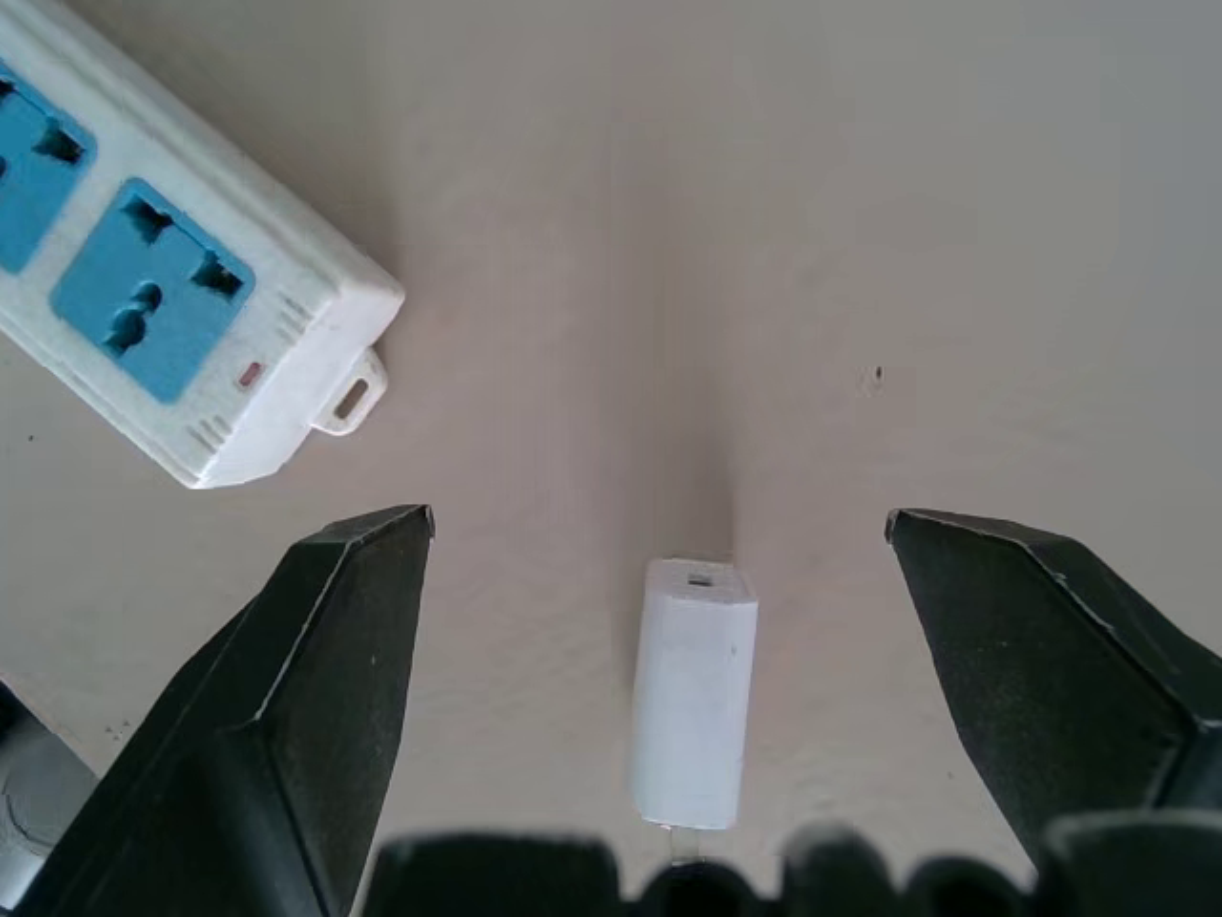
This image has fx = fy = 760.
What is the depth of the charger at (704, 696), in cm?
14.5
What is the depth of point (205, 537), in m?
0.191
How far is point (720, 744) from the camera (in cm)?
14.3
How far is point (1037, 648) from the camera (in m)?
0.073
